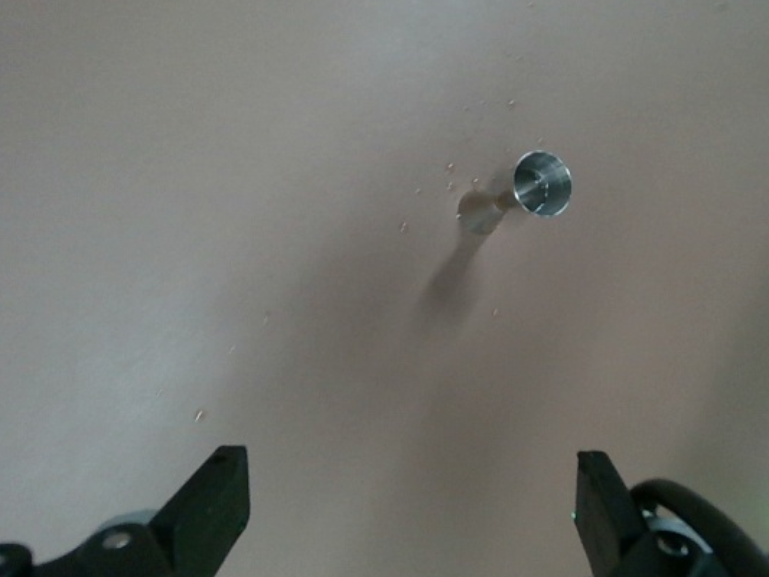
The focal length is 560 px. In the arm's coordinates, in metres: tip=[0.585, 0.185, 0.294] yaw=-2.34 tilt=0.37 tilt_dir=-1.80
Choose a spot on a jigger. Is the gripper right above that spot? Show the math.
Jigger: at (481, 209)
Going straight down, the gripper lands at: (319, 382)
Offset right in the image ≈ 0.142 m
Offset up in the image ≈ 0.148 m
Image right, in the arm's axes = (cos(yaw), sin(yaw)) = (cos(-2.34), sin(-2.34)) = (-0.696, -0.718)
Image up, in the arm's axes = (-sin(yaw), cos(yaw)) = (0.718, -0.696)
Move = offset right * image right + offset up * image up = 0.142 * (-0.696, -0.718) + 0.148 * (0.718, -0.696) = (0.007, -0.205) m
Goal = tip + move = (0.585, 0.185) + (0.007, -0.205) = (0.592, -0.020) m
Length of the move = sqrt(0.007^2 + (-0.205)^2) = 0.205 m
Lined up (within 0.02 m)? 0.205 >= 0.02, so no
